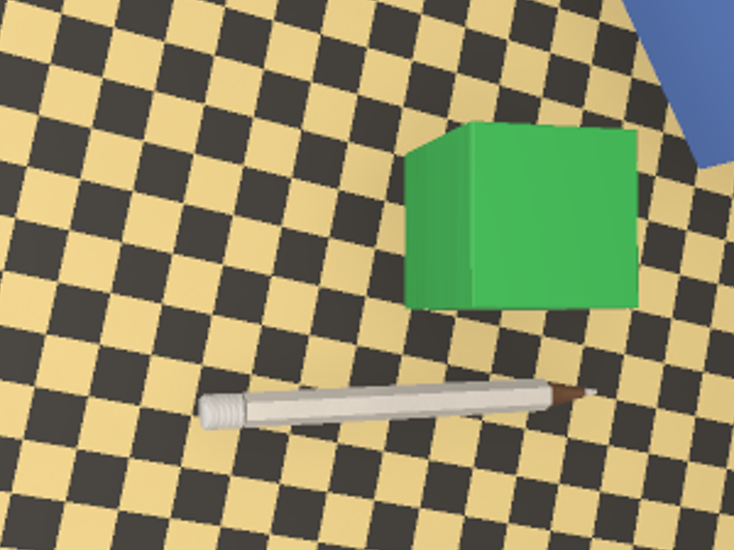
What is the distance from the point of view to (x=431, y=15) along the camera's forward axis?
0.892ft

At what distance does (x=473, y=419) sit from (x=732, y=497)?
0.093m

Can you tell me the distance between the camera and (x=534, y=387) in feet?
0.876

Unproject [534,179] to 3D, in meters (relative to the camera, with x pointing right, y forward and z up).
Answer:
(0.041, 0.228, 0.024)

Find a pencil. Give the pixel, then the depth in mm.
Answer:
(382, 402), 252 mm

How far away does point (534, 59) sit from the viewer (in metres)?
0.282

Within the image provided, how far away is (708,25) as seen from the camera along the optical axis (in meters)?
0.268

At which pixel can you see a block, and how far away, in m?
(522, 218), 0.227 m

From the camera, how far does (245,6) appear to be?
0.254m

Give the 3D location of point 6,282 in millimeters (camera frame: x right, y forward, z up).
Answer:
(-96, 230, -2)

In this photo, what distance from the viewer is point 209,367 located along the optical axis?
0.806 feet

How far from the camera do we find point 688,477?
0.292 m

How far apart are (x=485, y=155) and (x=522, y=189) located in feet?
0.042

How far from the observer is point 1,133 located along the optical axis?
231mm
